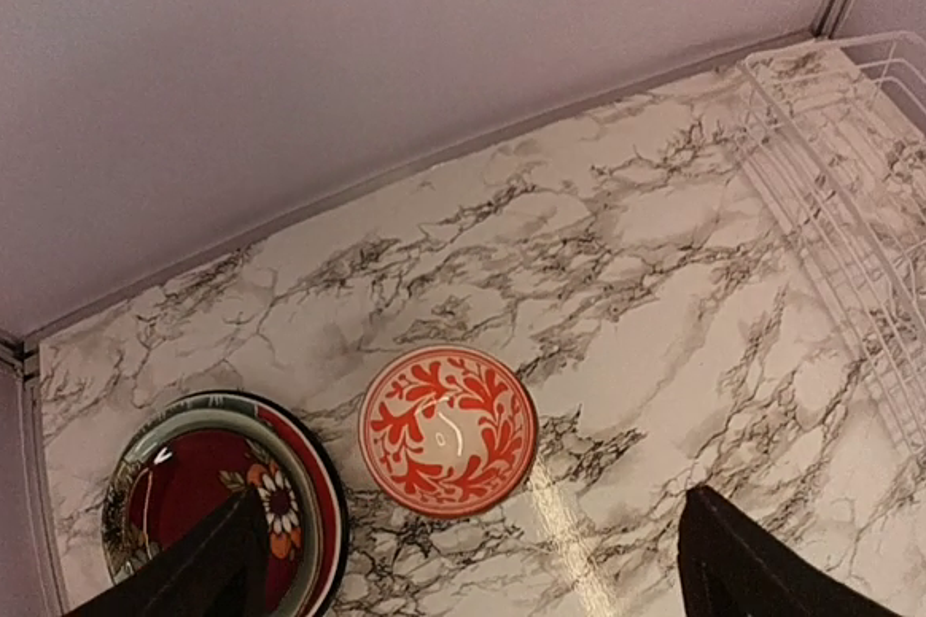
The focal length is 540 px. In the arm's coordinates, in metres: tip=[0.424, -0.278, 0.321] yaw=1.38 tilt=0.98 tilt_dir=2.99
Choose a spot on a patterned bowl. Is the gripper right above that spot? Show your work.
Patterned bowl: at (447, 425)
Spot straight below the gripper: (501, 535)
Gap right in the picture ≈ -0.037 m
Gap up in the picture ≈ 0.082 m
Picture right, in the arm's axes = (cos(yaw), sin(yaw)) = (cos(1.38), sin(1.38)) = (0.190, 0.982)
Picture up, in the arm's axes = (-sin(yaw), cos(yaw)) = (-0.982, 0.190)
Move = gap right · picture right + gap up · picture up = -0.037 · (0.190, 0.982) + 0.082 · (-0.982, 0.190) = (-0.088, -0.021) m
New position = tip + move = (0.424, -0.278) + (-0.088, -0.021) = (0.336, -0.299) m
Distance to move = √((-0.088)² + (-0.021)²) = 0.090 m
Lined up (within 0.02 m)? 0.090 ≥ 0.02, so no
